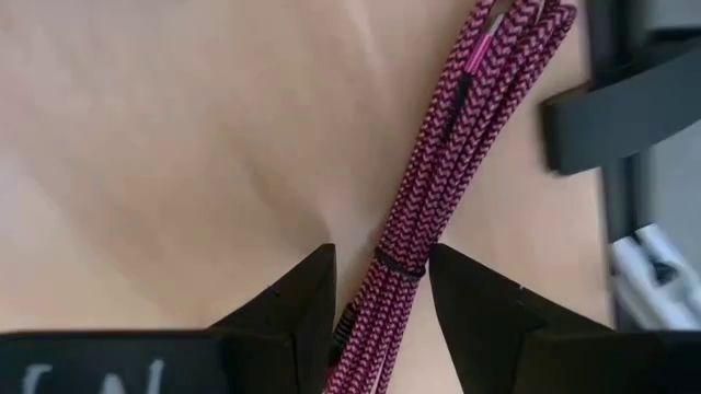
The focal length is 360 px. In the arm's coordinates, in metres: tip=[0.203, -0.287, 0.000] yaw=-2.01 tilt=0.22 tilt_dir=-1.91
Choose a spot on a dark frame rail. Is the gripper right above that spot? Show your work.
Dark frame rail: pixel (613, 99)
Going straight down, the gripper lands at: (380, 252)
Gap right in the picture ~ 0.077 m
Gap up in the picture ~ 0.047 m
Picture right, in the arm's axes = (cos(yaw), sin(yaw)) = (cos(-2.01), sin(-2.01)) = (-0.425, -0.905)
Picture up, in the arm's axes = (-sin(yaw), cos(yaw)) = (0.905, -0.425)
Move = gap right * picture right + gap up * picture up = 0.077 * (-0.425, -0.905) + 0.047 * (0.905, -0.425) = (0.010, -0.090) m
New position = tip + move = (0.203, -0.287) + (0.010, -0.090) = (0.213, -0.377) m
Length of the move = sqrt(0.010**2 + (-0.090)**2) = 0.091 m
Lined up (within 0.02 m)? 0.091 >= 0.02, so no
